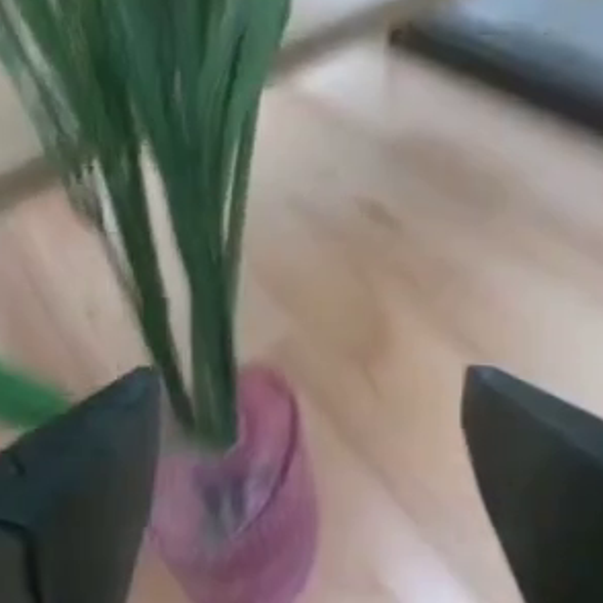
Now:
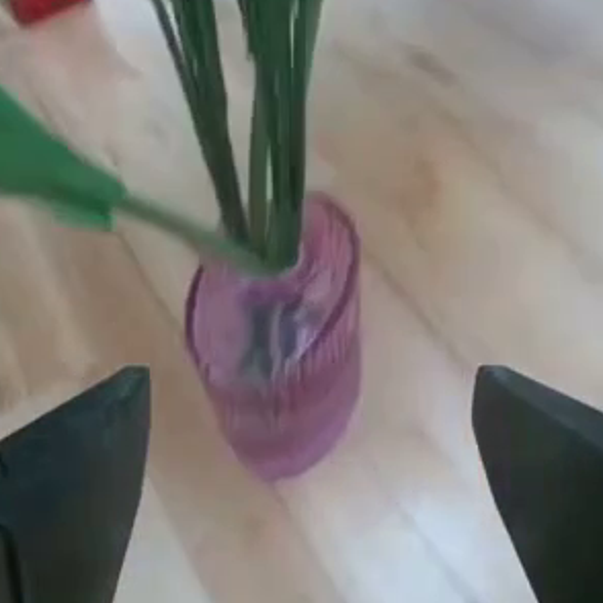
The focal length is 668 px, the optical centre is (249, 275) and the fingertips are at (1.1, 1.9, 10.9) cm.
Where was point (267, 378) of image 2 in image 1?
[222, 545]
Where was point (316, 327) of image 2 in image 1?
[264, 494]
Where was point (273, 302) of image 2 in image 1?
[222, 479]
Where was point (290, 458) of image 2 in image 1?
out of view
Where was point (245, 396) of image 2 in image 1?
[200, 565]
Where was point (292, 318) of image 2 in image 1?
[241, 491]
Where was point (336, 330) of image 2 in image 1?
[282, 496]
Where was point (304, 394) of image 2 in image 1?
[257, 556]
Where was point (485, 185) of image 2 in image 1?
[433, 332]
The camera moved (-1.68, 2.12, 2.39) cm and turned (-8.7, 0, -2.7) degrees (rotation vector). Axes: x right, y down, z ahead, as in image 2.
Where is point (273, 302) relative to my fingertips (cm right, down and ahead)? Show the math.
In image 1: (222, 479)
Lens distortion: small
With the camera's turn undone = (222, 479) rotated by (8.7, 0, 2.7) degrees = (216, 371)
Parallax in y = 371 - 302 = 69 px
Pixels from centre = 371 - 275 = 96 px
Depth = (focal length · move down - pixels from centre · move ahead) / parallax = (668 · 2.12 - 96 · 2.39) / 69 = (1416.16 - 229.44) / 69 = 1186.72 / 69 = 17.2 cm
Right of the camera = (x - centre x) · depth / focal length = (273 - 249) · 17.2 / 668 = 0.6 cm
Down from the camera = (y - centre y) · depth / focal length = (302 - 275) · 17.2 / 668 = 0.7 cm
From the fingertips = (right, down, depth) - fingertips = (0.6, 0.7, 17.2) - (1.1, 1.9, 10.9) = (-0.5, -1.2, 6.3) cm
If I closed now, would that point be between the fingertips? no
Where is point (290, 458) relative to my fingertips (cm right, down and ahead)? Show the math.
In image 1: out of view, so can't triangulate
Depth ≈ 21.0 cm
Right of the camera = (x - centre x) · depth / focal length = (290 - 249) · 21.0 / 668 = 1.3 cm
Down from the camera = (y - centre y) · depth / focal length = (458 - 275) · 21.0 / 668 = 5.8 cm
From the fingertips = (right, down, depth) - fingertips = (1.3, 5.8, 21.0) - (1.1, 1.9, 10.9) = (0.2, 3.9, 10.1) cm
If I closed now, would that point be between the fingertips? no
